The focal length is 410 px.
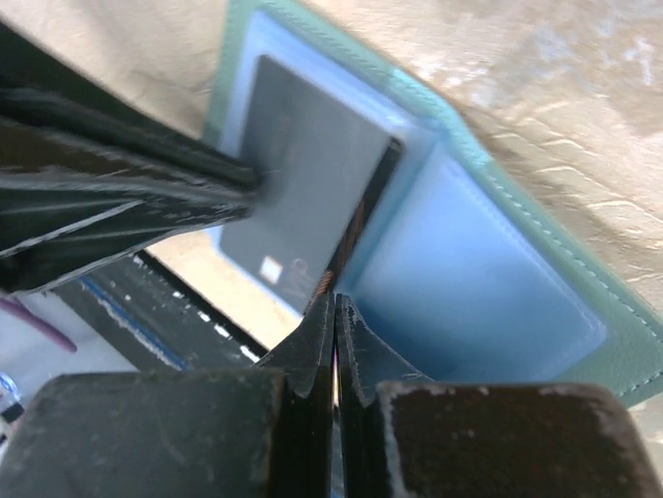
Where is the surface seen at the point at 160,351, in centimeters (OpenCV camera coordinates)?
(-11.9, 6.3, 26.9)

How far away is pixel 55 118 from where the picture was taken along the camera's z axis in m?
0.094

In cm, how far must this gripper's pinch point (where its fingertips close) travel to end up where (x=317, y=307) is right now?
2.4

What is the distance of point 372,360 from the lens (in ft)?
0.283

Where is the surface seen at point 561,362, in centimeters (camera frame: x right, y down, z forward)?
(7.2, 3.4, 13.0)

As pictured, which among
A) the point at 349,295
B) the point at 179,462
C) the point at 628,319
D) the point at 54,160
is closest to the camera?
the point at 179,462

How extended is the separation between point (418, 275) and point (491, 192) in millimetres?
38

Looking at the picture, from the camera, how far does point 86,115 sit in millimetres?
98

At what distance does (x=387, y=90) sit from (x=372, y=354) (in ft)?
0.249

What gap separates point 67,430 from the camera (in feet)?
0.101

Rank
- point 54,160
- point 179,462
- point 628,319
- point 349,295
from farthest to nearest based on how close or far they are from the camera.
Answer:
point 349,295 → point 628,319 → point 54,160 → point 179,462

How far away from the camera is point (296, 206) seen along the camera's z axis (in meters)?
0.144

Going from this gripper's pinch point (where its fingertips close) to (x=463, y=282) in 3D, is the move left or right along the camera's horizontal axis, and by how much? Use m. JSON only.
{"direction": "right", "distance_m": 0.042}

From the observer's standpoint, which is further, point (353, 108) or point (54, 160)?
point (353, 108)

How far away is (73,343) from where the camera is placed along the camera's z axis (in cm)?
34.1

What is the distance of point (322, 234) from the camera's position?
0.144 metres

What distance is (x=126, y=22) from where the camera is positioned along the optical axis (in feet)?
0.524

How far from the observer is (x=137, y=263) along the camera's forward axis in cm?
23.8

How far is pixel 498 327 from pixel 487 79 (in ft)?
0.252

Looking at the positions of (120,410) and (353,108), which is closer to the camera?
(120,410)

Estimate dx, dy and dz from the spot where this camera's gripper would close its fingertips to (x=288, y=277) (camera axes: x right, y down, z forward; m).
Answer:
(-0.019, -0.009, 0.011)

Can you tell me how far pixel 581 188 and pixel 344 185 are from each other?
6.7cm

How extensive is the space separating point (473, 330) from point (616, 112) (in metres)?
0.077

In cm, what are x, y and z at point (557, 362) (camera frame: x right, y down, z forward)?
(7.0, 3.5, 13.1)

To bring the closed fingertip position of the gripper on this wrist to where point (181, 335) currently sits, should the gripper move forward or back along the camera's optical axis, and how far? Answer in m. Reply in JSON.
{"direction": "forward", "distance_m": 0.100}

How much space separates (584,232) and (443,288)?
0.150 feet
